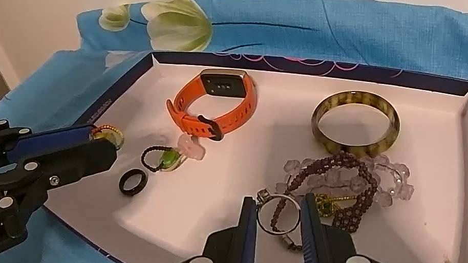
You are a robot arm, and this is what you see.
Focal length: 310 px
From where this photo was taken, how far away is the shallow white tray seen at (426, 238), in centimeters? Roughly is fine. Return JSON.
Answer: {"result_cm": 15}
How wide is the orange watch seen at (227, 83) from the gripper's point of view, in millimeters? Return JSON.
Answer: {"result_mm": 67}
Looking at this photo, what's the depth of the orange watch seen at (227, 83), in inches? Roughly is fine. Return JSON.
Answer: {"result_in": 10}
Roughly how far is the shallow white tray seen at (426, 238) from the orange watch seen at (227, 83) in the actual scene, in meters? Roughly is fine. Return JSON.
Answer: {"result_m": 0.19}
